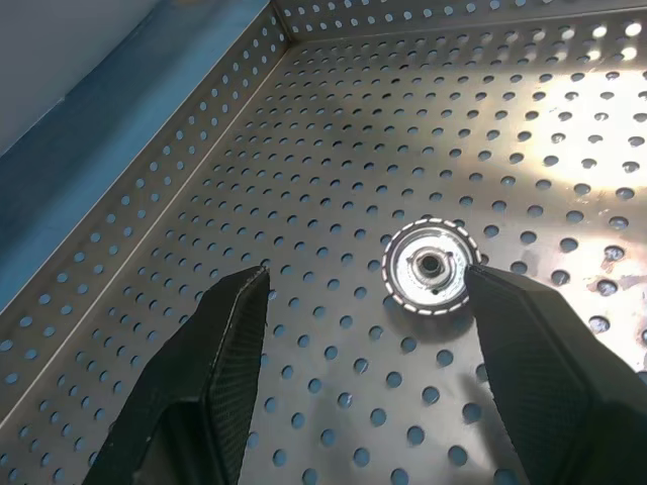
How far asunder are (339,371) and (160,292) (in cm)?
12.9

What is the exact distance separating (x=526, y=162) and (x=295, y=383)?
0.149m

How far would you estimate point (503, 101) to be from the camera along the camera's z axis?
0.217 m

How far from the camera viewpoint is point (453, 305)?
0.146 meters

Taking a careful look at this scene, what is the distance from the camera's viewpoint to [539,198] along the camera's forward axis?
0.581ft

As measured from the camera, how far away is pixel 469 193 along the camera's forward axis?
0.631ft

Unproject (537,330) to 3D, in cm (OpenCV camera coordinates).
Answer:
(3.8, 1.5, 7.0)

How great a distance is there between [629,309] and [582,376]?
104 mm

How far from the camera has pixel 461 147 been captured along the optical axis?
0.211m

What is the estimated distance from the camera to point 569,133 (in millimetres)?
189

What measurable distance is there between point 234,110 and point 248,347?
10.80 inches

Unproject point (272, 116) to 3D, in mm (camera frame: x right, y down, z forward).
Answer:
(-39, -99, 299)

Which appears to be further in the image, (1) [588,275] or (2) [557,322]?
(1) [588,275]

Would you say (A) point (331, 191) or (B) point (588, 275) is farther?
(A) point (331, 191)

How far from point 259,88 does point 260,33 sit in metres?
0.043

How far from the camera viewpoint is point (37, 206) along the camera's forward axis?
35.3 centimetres

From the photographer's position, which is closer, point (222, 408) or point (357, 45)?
point (222, 408)

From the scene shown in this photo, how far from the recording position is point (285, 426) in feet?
0.533

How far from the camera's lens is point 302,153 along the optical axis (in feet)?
0.852

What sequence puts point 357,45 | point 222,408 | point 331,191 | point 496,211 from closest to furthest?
1. point 222,408
2. point 496,211
3. point 331,191
4. point 357,45

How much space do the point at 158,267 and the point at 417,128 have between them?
0.593 ft

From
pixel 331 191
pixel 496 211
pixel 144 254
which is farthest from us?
pixel 144 254

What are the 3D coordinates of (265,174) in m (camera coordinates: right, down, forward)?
(-0.039, -0.048, 0.262)
